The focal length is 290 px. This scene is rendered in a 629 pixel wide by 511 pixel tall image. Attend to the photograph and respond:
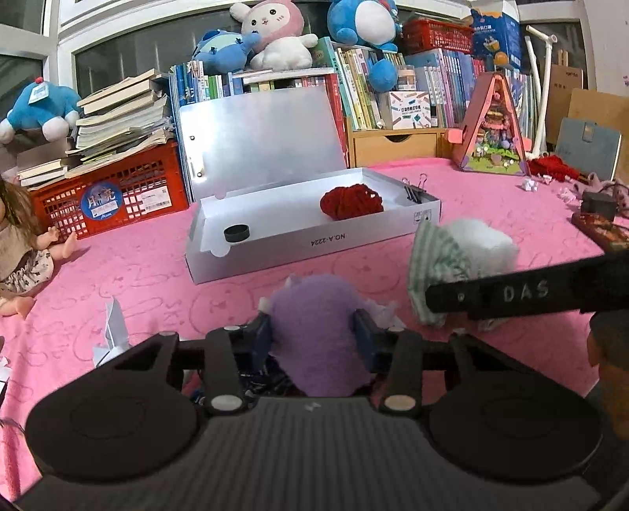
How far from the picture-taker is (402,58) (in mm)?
638

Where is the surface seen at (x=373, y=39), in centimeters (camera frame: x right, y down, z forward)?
(15.1, -53.6, 60.7)

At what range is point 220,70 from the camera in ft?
1.771

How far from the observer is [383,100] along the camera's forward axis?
2.131ft

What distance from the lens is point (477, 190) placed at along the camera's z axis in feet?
1.575

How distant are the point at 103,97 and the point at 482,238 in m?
0.658

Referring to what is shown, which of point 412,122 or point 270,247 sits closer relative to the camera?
point 270,247

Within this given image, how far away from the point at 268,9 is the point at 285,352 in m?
0.759

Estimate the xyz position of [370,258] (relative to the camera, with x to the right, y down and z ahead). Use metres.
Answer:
(0.057, 0.012, 0.300)

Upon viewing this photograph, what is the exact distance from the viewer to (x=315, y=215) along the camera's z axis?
0.416 m

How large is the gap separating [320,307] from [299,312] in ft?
0.034

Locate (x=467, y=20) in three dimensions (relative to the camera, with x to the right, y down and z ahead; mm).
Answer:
(523, -777, 675)

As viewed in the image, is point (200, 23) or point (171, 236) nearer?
point (171, 236)

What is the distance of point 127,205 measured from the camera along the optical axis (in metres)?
0.513

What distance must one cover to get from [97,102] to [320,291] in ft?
1.931

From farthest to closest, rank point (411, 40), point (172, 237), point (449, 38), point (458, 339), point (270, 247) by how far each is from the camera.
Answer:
point (411, 40) > point (449, 38) > point (172, 237) > point (270, 247) > point (458, 339)

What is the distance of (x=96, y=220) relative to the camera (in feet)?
1.639

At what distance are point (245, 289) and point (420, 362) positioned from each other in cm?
21.8

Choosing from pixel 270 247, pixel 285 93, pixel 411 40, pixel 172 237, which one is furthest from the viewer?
pixel 411 40

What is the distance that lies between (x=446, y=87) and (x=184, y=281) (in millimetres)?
770

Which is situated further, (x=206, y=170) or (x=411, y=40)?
(x=411, y=40)

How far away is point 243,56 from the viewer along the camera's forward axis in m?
0.541

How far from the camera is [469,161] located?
595mm
